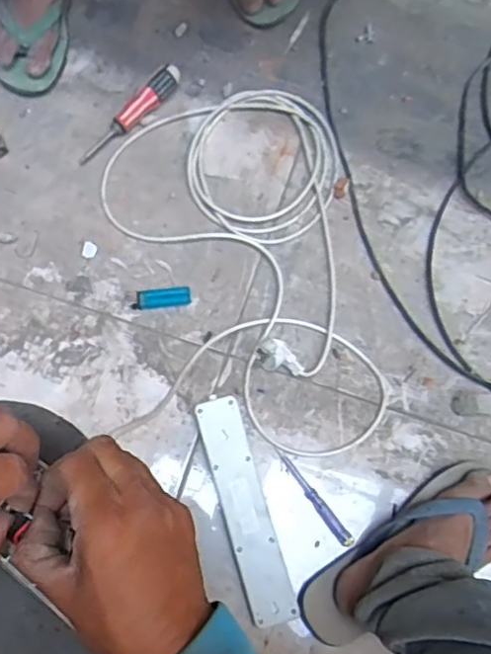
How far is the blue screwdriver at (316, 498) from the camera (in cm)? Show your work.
Edges: (279, 454), (350, 545)
True size across the line of sight ≈ 13.8 cm
Size in pixels = √((350 − 279)² + (545 − 454)²) = 115 px
Focal length ≈ 620 px
Distance = focal length × true size / size in pixels = 620 × 13.8 / 115 = 74.4 cm
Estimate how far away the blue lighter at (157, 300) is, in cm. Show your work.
Edges: (131, 305), (191, 299)
True size across the line of sight ≈ 7.7 cm
Size in pixels = √((191 − 131)² + (305 − 299)²) = 60 px
Distance = focal length × true size / size in pixels = 620 × 7.7 / 60 = 79.6 cm
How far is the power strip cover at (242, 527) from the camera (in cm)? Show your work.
Edges: (211, 401), (278, 624)
True size across the line of sight ≈ 27.7 cm
Size in pixels = √((278 − 211)² + (624 − 401)²) = 233 px
Distance = focal length × true size / size in pixels = 620 × 27.7 / 233 = 73.7 cm
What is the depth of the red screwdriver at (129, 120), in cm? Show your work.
Edges: (82, 165), (178, 69)
True size across the line of sight ≈ 18.5 cm
Size in pixels = √((178 − 82)² + (165 − 69)²) = 136 px
Distance = focal length × true size / size in pixels = 620 × 18.5 / 136 = 84.3 cm
